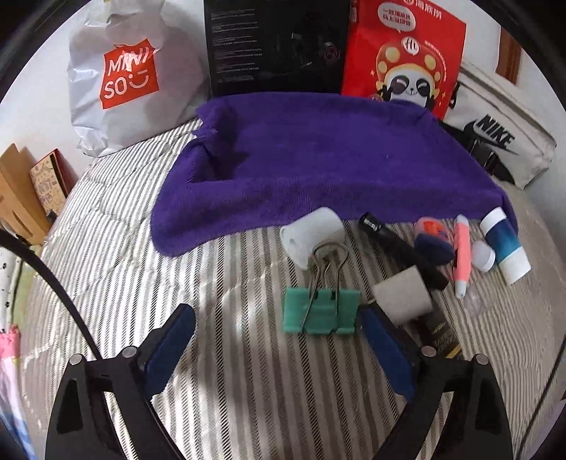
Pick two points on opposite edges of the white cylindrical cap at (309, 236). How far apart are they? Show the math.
Real span ≈ 4.0 cm
Edges: (286, 254), (337, 216)
Span in pixels = √((337 - 286)² + (254 - 216)²) = 64 px
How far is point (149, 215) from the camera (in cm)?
16.9
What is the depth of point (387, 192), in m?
0.136
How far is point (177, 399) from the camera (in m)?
0.090
